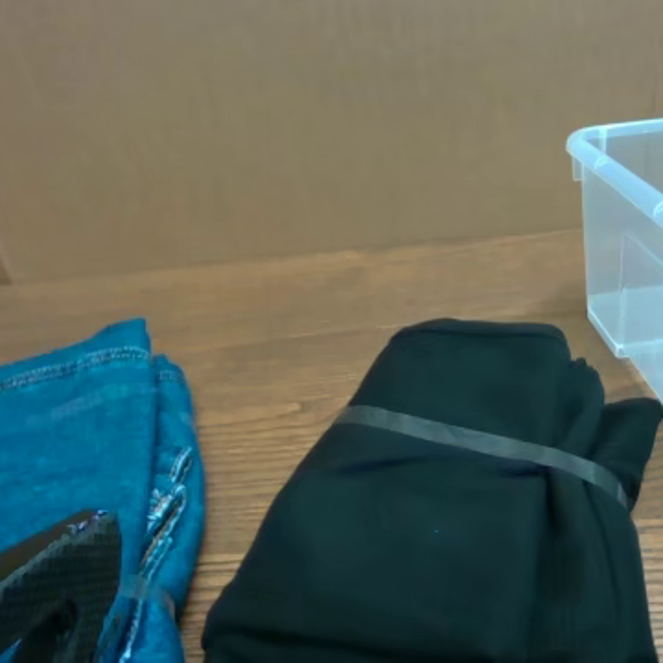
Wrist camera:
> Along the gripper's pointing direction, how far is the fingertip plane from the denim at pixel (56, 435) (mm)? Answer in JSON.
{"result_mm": 195}
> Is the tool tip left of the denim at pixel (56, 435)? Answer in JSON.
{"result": false}
